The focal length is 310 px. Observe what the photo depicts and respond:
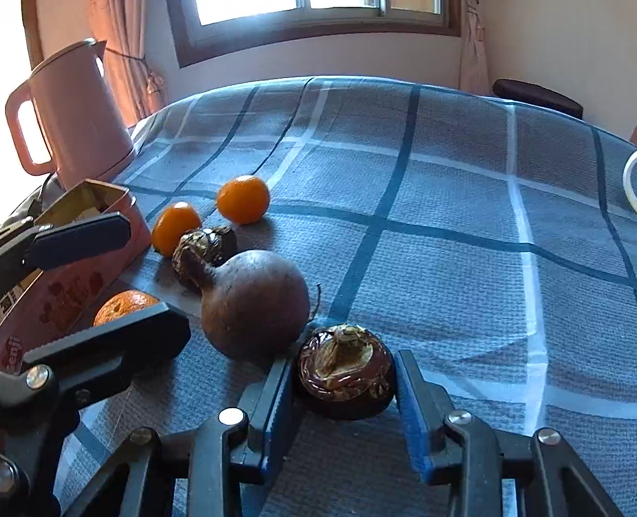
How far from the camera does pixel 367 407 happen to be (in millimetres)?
97

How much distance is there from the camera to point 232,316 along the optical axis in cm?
11.3

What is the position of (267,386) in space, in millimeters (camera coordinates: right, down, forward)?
(-17, 41, 92)

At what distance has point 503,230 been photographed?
186 mm

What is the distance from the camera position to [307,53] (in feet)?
3.84

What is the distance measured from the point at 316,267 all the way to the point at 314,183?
94mm

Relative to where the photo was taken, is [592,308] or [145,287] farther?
[145,287]

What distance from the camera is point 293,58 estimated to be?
1.15m

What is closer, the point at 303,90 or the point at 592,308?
the point at 592,308

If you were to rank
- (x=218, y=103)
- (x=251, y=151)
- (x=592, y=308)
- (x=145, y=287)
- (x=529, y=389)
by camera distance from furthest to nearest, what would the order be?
(x=218, y=103), (x=251, y=151), (x=145, y=287), (x=592, y=308), (x=529, y=389)

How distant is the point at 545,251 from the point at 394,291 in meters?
0.11

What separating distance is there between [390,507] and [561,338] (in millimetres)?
118

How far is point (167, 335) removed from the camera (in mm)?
80

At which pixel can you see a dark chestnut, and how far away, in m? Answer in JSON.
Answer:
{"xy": [345, 370], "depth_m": 0.101}

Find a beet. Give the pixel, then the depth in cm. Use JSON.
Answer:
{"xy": [253, 304], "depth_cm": 11.4}

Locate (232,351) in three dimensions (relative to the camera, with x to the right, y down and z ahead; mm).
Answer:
(-35, 37, 117)

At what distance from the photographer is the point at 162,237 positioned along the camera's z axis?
0.20 m

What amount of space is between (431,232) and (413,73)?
1.85 meters

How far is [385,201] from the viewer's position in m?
0.23
